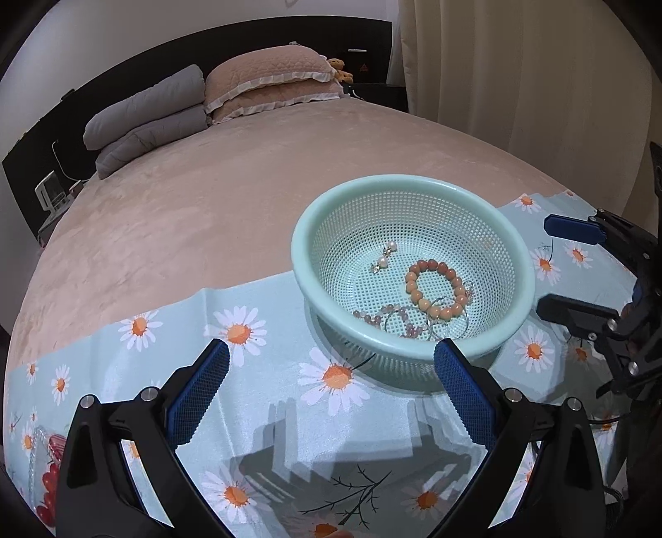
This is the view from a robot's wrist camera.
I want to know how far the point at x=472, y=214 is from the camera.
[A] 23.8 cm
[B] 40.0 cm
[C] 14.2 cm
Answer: [A] 23.8 cm
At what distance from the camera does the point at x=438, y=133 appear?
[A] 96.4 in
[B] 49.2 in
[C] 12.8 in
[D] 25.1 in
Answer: [D] 25.1 in
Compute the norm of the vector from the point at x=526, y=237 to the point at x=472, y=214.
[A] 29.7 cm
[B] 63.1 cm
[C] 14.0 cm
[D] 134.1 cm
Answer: [C] 14.0 cm
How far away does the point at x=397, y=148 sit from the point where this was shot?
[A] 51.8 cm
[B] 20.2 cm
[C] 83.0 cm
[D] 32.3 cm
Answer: [A] 51.8 cm
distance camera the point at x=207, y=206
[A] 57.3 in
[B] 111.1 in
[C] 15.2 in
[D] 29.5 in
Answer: [C] 15.2 in
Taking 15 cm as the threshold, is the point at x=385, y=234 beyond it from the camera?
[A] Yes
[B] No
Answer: [A] Yes
